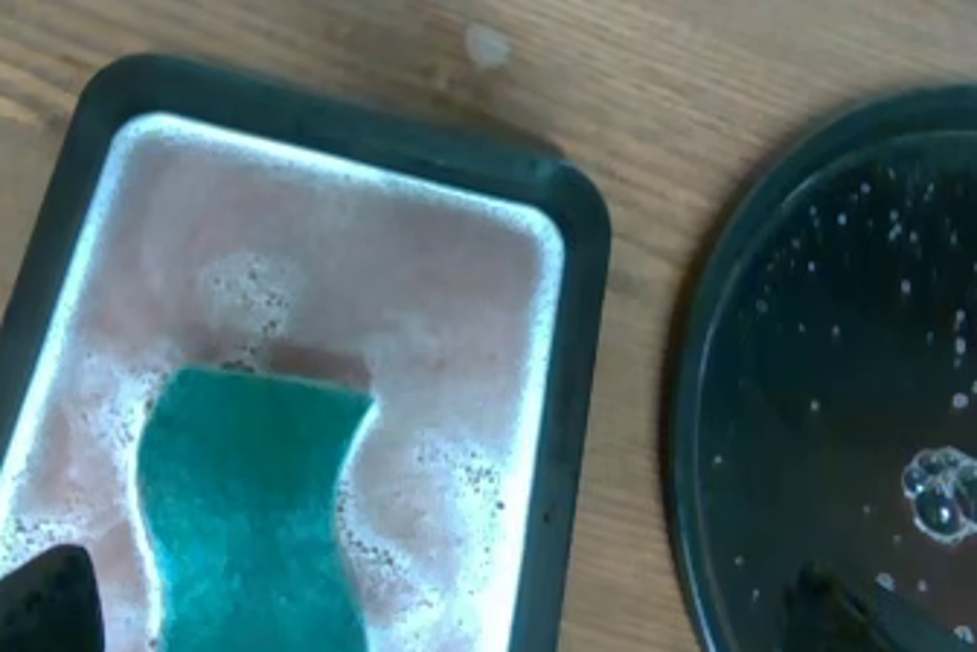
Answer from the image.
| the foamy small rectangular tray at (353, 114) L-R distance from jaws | left by 3.3cm |
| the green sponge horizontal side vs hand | left |
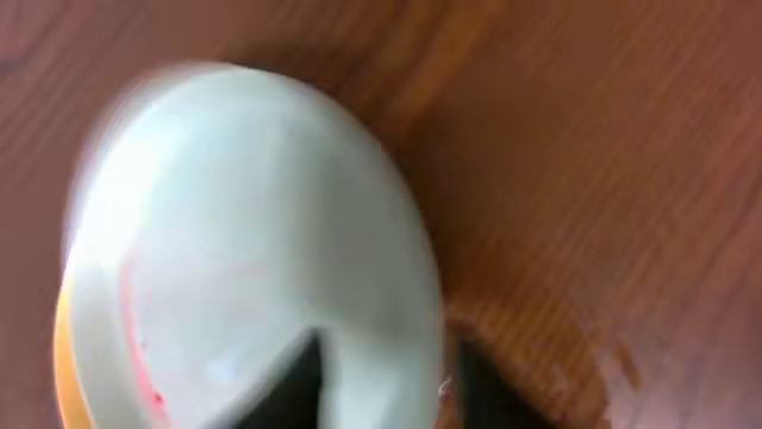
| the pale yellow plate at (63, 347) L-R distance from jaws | left by 14.9cm |
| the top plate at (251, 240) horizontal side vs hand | left |
